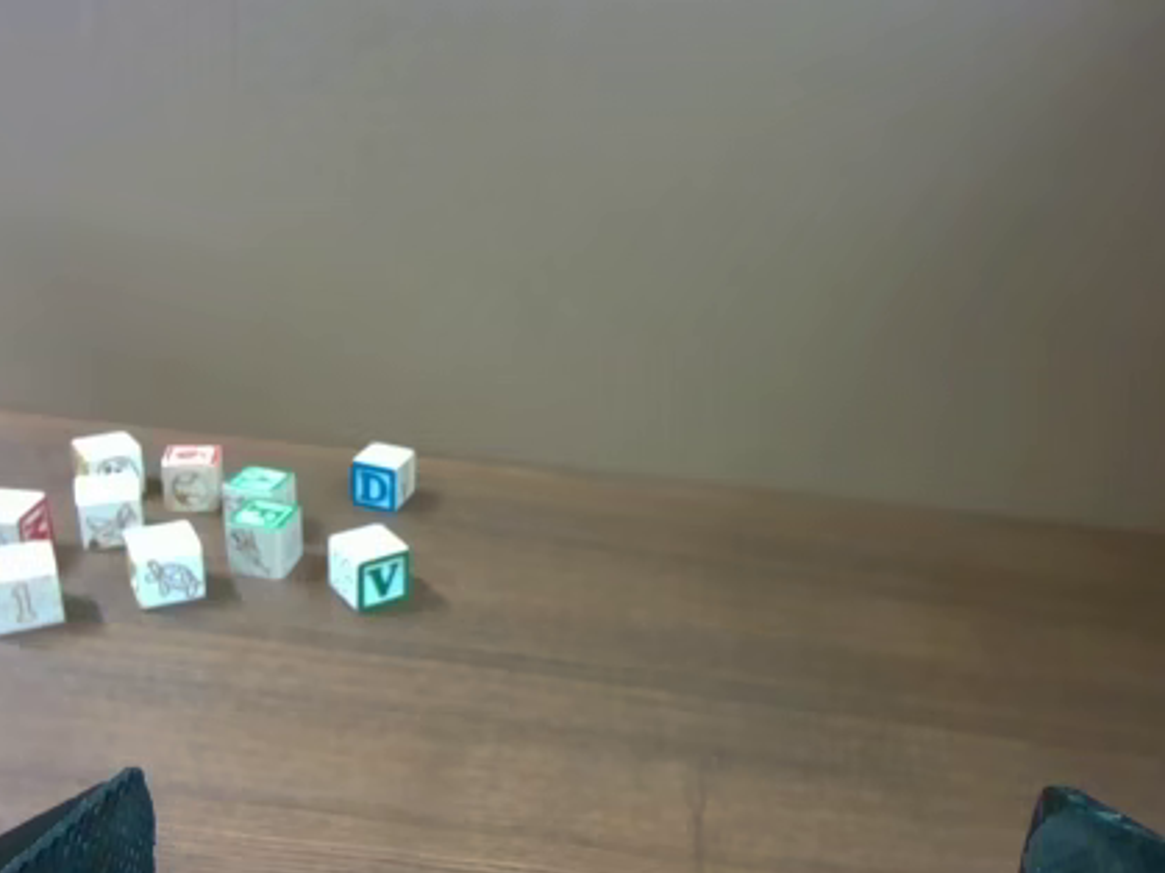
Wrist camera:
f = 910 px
width across the green-printed cube near (259, 524): 1.4 in.
